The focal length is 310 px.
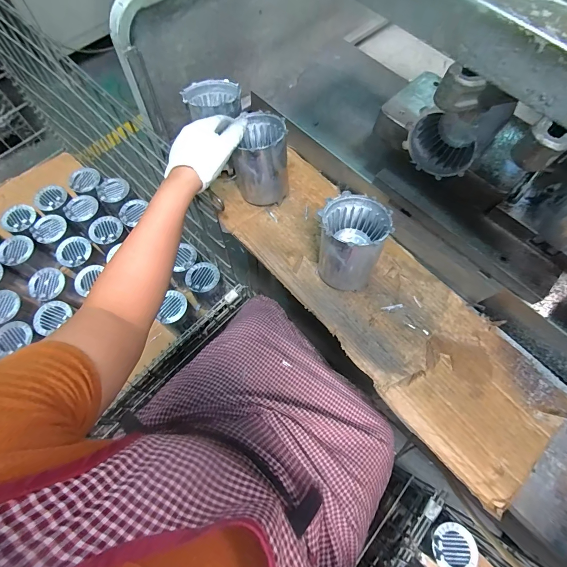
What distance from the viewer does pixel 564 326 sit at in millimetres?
458

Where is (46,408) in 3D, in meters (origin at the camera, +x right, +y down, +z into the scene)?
(-0.168, 0.089, 0.217)

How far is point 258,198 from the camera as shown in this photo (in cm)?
54.3

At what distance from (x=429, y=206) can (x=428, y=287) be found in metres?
0.132

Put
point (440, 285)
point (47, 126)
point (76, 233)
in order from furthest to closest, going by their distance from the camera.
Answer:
1. point (47, 126)
2. point (76, 233)
3. point (440, 285)

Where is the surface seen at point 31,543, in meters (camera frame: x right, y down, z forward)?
(-0.133, 0.138, 0.161)

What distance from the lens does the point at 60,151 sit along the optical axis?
1.199m

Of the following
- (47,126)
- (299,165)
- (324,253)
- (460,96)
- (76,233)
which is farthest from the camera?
(47,126)

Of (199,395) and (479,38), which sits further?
(199,395)

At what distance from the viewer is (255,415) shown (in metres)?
0.545

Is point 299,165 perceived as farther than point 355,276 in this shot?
Yes

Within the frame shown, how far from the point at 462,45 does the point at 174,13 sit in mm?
421

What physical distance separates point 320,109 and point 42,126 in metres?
1.167

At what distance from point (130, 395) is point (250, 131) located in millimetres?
704

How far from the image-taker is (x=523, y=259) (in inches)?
17.59

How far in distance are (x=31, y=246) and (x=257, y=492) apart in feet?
2.878

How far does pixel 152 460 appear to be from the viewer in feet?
0.836

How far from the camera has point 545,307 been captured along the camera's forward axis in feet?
1.531

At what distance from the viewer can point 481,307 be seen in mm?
523

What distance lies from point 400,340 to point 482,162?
276 mm

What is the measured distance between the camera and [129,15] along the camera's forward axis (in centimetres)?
40.6

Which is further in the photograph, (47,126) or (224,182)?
(47,126)

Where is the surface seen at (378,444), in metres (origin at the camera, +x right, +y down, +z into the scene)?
(0.180, 0.306, 0.592)
